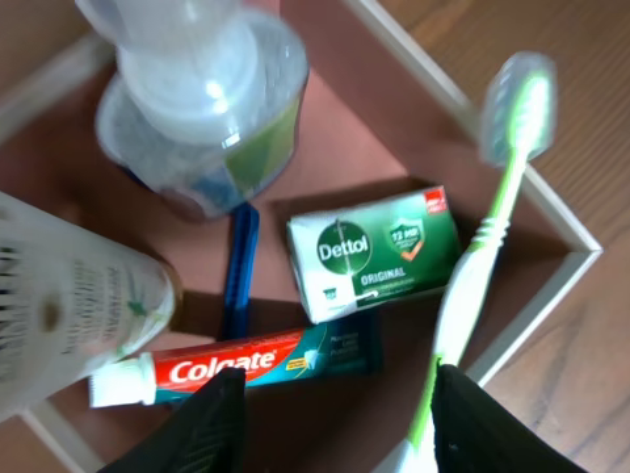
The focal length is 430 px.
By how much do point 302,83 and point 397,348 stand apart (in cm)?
15.4

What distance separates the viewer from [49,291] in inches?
4.31

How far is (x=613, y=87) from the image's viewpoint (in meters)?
0.27

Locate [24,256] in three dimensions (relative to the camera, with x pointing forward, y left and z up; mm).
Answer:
(102, 69, -5)

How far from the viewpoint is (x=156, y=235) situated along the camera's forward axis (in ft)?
0.78

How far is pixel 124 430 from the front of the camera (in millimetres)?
176

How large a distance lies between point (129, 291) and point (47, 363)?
0.05m

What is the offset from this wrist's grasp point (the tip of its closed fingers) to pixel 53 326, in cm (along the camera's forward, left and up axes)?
(1.6, 7.0, 1.1)

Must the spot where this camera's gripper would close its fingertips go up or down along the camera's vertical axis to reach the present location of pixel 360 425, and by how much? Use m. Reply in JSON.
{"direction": "down", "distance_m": 0.062}

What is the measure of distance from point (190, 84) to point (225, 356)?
4.66 inches

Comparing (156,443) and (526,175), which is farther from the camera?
(526,175)

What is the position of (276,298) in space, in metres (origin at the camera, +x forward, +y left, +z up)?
(0.239, 0.021, -0.035)

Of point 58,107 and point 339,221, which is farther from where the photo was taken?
point 339,221

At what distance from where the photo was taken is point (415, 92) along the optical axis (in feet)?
0.59

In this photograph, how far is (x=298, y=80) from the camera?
0.16m

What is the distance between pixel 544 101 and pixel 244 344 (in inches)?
6.18

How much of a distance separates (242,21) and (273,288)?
15.0 cm

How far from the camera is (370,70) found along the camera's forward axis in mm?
197

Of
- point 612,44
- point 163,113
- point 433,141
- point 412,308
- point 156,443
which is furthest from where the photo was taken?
point 612,44

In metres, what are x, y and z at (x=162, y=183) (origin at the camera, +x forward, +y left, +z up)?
(0.150, 0.053, 0.018)

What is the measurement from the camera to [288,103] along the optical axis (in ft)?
0.52

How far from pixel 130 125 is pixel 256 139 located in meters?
0.04

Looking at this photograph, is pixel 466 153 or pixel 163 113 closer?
pixel 163 113

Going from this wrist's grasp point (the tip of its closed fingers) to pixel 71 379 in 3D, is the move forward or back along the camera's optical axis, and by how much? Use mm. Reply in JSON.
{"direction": "forward", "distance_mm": 38}

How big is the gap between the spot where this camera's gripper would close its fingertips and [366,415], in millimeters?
139

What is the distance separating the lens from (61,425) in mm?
148

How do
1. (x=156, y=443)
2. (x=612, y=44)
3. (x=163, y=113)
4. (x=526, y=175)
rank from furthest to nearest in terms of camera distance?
1. (x=612, y=44)
2. (x=526, y=175)
3. (x=163, y=113)
4. (x=156, y=443)
